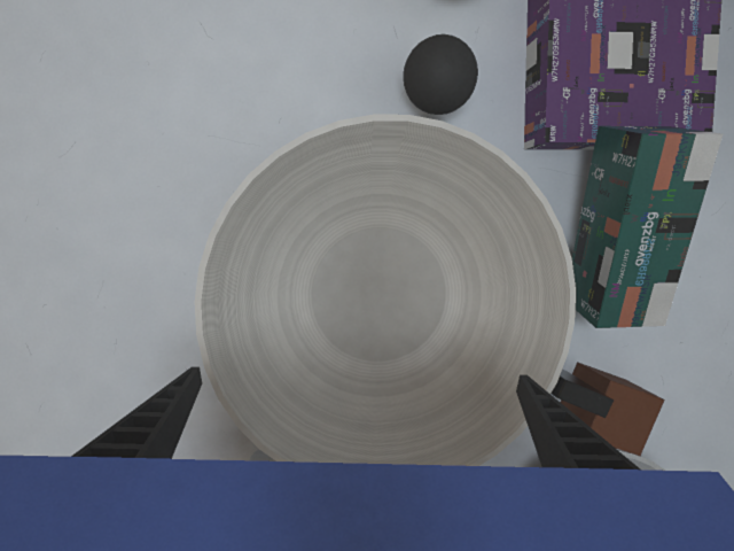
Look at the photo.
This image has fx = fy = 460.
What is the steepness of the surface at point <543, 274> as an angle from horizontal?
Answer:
60°
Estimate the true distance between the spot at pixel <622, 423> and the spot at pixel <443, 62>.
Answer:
0.221m
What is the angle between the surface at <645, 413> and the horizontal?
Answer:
0°
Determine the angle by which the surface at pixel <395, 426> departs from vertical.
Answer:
39°
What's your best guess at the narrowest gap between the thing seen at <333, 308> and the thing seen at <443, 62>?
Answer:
0.024m
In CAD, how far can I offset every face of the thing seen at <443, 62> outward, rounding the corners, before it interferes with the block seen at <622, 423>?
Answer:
0.173m
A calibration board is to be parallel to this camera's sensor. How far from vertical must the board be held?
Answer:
81°
